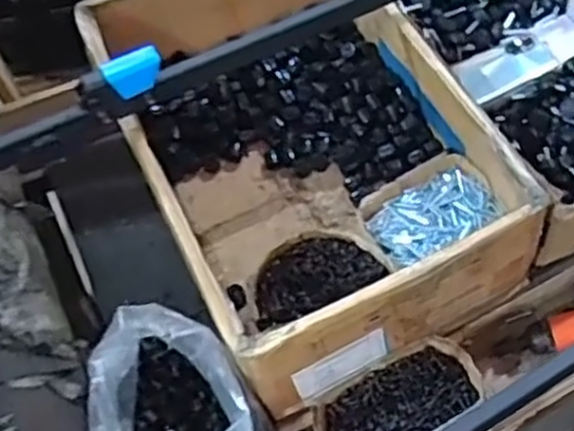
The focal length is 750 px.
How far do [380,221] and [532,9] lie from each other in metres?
0.417

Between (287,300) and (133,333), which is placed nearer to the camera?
(133,333)

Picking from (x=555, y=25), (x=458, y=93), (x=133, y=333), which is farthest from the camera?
(x=555, y=25)

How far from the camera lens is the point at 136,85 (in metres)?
0.813

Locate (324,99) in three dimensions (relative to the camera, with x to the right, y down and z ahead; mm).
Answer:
(52, -156, 1017)

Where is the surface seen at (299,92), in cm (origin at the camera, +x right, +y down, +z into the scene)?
(2.0, -16.5, 102.9)

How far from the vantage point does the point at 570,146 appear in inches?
35.30

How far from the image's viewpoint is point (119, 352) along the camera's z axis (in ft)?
2.461

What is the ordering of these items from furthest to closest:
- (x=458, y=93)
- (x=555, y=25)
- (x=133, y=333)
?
(x=555, y=25)
(x=458, y=93)
(x=133, y=333)

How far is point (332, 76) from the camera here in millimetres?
1026

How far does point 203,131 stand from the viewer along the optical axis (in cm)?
103.5

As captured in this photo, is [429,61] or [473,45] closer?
[429,61]

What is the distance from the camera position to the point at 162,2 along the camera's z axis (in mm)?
976

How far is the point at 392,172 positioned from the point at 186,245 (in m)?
0.317

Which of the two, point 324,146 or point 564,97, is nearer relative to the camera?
point 564,97

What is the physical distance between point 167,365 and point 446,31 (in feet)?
1.838

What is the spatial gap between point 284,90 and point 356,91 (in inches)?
3.81

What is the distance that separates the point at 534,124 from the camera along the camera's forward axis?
0.903 meters

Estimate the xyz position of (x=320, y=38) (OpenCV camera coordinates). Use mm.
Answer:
(49, -250, 1074)

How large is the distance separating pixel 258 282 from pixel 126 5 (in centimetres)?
37.7

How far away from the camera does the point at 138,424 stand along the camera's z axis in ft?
2.572

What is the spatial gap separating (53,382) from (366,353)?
0.288 meters

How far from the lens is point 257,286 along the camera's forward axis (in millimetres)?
850
